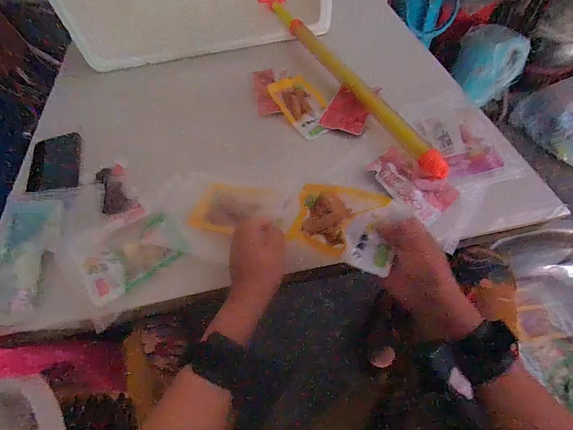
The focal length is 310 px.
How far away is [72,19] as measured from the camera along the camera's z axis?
1.808ft

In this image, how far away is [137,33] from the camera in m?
0.612

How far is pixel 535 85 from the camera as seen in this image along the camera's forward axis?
0.992 metres

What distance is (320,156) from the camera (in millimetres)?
469

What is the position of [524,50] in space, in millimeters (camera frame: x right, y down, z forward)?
(678, -469, 873)

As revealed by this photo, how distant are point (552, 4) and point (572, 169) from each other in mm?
468

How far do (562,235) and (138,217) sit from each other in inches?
35.55

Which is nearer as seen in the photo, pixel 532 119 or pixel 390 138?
pixel 390 138

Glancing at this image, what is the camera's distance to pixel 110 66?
0.621 meters

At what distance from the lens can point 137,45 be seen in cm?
62.2

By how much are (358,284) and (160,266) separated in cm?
25.1

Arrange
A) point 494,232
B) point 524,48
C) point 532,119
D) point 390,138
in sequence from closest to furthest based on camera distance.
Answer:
point 494,232 < point 390,138 < point 524,48 < point 532,119

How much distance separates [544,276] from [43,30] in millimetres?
1436

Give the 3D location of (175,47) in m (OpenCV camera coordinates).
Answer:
(-0.227, -0.343, 0.627)

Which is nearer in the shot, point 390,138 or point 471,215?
point 471,215

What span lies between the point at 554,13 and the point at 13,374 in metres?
1.401

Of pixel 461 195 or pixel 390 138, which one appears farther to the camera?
pixel 390 138

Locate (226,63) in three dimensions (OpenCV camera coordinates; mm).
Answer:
(-127, -320, 649)

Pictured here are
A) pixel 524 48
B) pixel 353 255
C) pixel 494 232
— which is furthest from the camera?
pixel 524 48

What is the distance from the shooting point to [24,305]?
1.221 ft

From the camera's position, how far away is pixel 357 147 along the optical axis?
47.1 cm

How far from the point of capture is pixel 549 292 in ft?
2.427

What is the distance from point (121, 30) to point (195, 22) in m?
0.145
